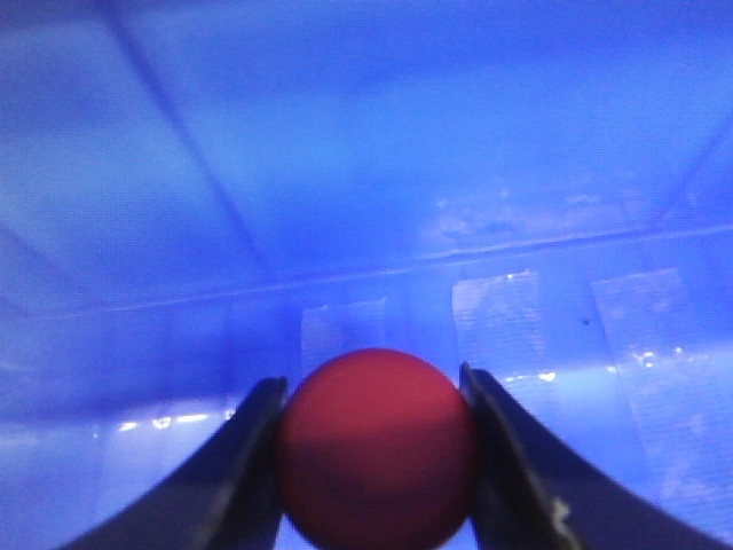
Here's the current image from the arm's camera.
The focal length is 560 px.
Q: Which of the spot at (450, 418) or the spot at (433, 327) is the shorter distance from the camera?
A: spot at (450, 418)
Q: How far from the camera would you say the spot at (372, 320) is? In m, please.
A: 0.208
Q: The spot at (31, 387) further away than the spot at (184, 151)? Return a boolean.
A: true
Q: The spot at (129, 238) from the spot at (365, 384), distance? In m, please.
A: 0.108
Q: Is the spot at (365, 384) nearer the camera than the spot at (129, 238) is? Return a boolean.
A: true
